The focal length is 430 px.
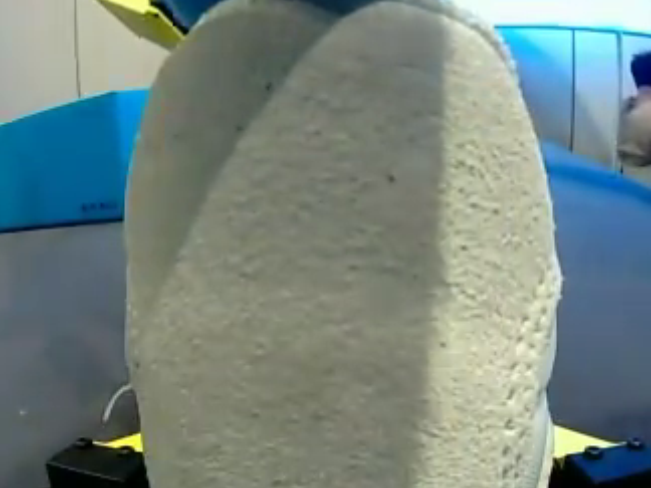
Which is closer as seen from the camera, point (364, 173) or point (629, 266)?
point (364, 173)

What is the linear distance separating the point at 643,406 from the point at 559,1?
1.977 metres

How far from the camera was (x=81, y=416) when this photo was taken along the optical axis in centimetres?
15.1

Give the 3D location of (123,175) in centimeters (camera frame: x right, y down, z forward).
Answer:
(-21.8, -7.4, 41.7)

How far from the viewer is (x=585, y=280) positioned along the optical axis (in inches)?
9.20

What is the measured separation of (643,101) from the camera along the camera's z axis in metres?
1.478

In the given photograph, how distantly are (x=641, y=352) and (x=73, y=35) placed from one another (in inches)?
110.69

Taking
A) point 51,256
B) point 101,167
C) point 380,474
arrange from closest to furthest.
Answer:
point 380,474 → point 51,256 → point 101,167

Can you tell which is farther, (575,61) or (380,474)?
(575,61)

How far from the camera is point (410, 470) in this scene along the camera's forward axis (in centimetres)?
4.4

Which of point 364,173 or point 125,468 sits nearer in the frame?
point 364,173

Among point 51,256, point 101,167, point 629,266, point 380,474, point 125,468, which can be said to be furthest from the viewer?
point 101,167

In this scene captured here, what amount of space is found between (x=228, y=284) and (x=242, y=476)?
0.081ft

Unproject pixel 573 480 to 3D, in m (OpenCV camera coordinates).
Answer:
(0.045, 0.043, 0.059)

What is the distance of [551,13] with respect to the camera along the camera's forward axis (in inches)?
59.29

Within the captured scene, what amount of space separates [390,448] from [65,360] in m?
0.210

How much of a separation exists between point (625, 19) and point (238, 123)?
6.573 feet

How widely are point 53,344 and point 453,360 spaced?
23.9cm

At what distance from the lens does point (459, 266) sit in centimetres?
4.7

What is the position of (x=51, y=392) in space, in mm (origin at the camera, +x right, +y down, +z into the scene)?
(-133, 69, 164)

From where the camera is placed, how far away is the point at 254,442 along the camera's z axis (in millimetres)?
47

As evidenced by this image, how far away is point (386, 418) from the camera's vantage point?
45 mm

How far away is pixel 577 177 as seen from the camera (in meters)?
0.503
